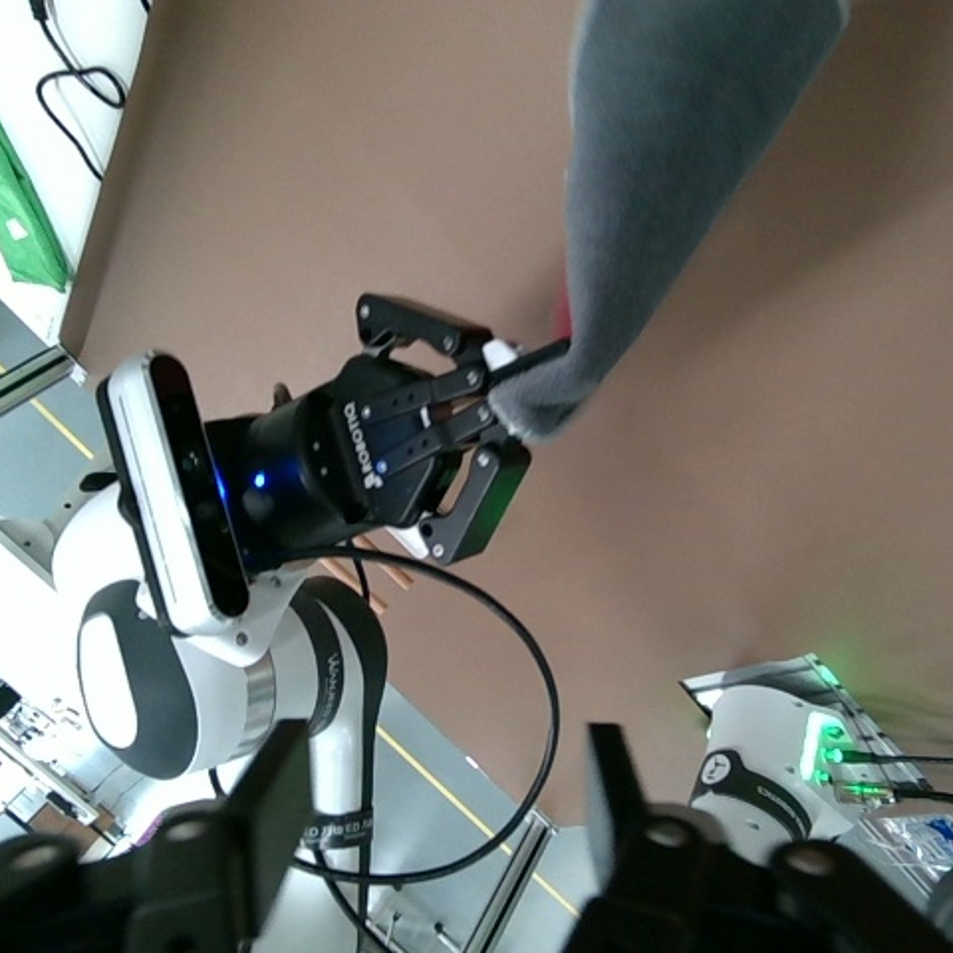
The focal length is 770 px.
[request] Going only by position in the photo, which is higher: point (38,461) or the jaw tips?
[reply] Point (38,461)
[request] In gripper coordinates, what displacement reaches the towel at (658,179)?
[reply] 7.2 cm to the right / 16.0 cm up / 15.3 cm forward
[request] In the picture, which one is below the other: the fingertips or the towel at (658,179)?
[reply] The fingertips
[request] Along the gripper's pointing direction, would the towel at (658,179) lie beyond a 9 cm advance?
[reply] Yes
